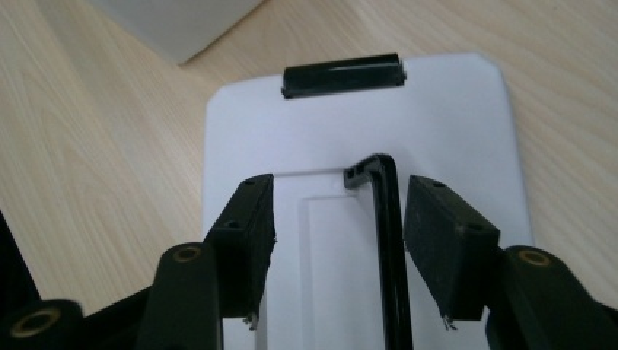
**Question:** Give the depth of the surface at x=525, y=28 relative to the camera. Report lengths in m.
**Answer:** Estimated at 0.195 m.

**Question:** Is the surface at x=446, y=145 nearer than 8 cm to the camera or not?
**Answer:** No.

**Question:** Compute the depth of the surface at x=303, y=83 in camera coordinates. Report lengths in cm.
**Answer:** 18.3 cm from the camera.

